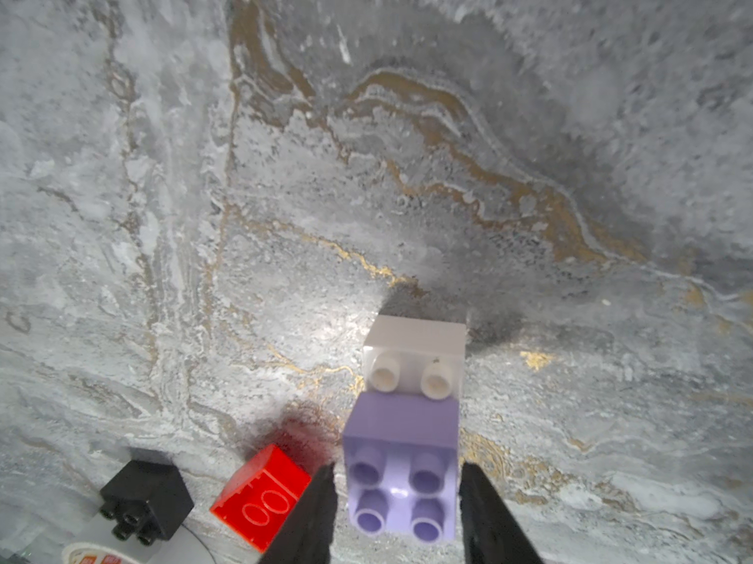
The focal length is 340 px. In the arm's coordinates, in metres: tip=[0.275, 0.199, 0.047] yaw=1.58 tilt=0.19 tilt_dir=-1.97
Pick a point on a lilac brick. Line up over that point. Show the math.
Lilac brick: at (397, 494)
Where the gripper would land: (404, 485)
Error right in the picture ≈ 0.000 m
Error up in the picture ≈ 0.004 m
Picture right, in the arm's axes = (cos(yaw), sin(yaw)) = (cos(1.58), sin(1.58)) = (-0.009, 1.000)
Picture up, in the arm's axes = (-sin(yaw), cos(yaw)) = (-1.000, -0.009)
Move = error right × picture right + error up × picture up = 0.000 × (-0.009, 1.000) + 0.004 × (-1.000, -0.009) = (-0.004, 0.000) m
Target = tip + move = (0.275, 0.199) + (-0.004, 0.000) = (0.271, 0.199) m
Length of the move = √((-0.004)² + 0.000²) = 0.004 m
Lined up before the move (within 0.02 m)? 0.004 < 0.02, so yes
